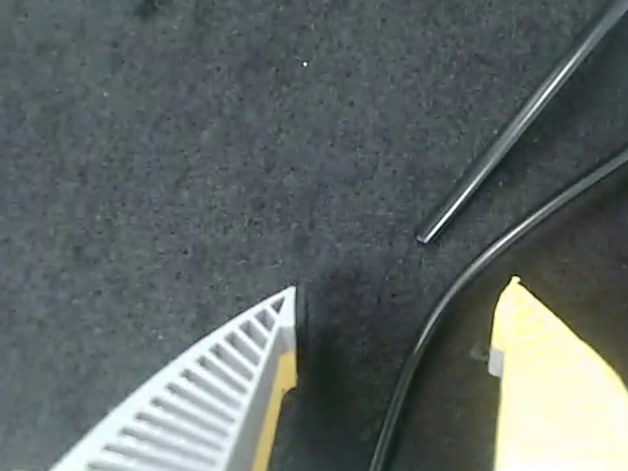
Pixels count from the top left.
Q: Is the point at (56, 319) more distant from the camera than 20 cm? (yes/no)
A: no
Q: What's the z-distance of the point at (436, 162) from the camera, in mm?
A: 136 mm or so.
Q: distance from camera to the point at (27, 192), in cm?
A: Roughly 13.7 cm from the viewpoint.
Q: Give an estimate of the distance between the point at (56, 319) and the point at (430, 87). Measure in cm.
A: Around 9.7 cm.
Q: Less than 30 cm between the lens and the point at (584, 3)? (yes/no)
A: yes
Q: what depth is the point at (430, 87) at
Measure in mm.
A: 136 mm.
